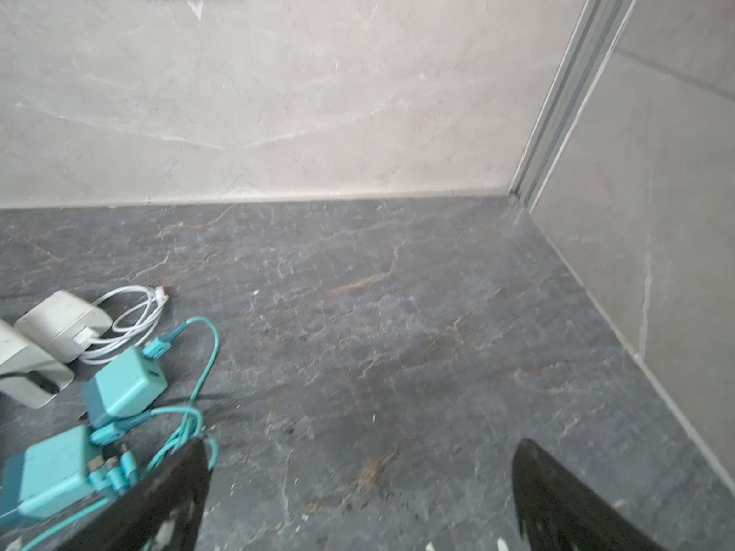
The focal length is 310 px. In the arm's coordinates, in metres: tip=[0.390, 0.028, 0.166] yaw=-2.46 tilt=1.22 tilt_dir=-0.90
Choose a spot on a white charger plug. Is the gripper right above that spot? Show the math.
White charger plug: at (64, 324)
Spot straight below the gripper: (352, 525)
Offset right in the image: about -0.251 m
Offset up in the image: about 0.129 m
Image right, in the arm's axes = (cos(yaw), sin(yaw)) = (cos(-2.46), sin(-2.46)) = (-0.777, -0.630)
Image up, in the arm's axes = (-sin(yaw), cos(yaw)) = (0.630, -0.777)
Move = offset right * image right + offset up * image up = -0.251 * (-0.777, -0.630) + 0.129 * (0.630, -0.777) = (0.276, 0.058) m
New position = tip + move = (0.390, 0.028) + (0.276, 0.058) = (0.666, 0.086) m
Distance to move = sqrt(0.276^2 + 0.058^2) = 0.282 m
Lined up (within 0.02 m)? 0.282 >= 0.02, so no
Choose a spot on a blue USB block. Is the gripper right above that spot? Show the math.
Blue USB block: at (128, 383)
Spot straight below the gripper: (352, 525)
Offset right in the image: about -0.170 m
Offset up in the image: about 0.079 m
Image right, in the arm's axes = (cos(yaw), sin(yaw)) = (cos(-2.46), sin(-2.46)) = (-0.777, -0.630)
Image up, in the arm's axes = (-sin(yaw), cos(yaw)) = (0.630, -0.777)
Move = offset right * image right + offset up * image up = -0.170 * (-0.777, -0.630) + 0.079 * (0.630, -0.777) = (0.182, 0.046) m
New position = tip + move = (0.390, 0.028) + (0.182, 0.046) = (0.572, 0.074) m
Distance to move = sqrt(0.182^2 + 0.046^2) = 0.188 m
Lined up (within 0.02 m)? 0.188 >= 0.02, so no
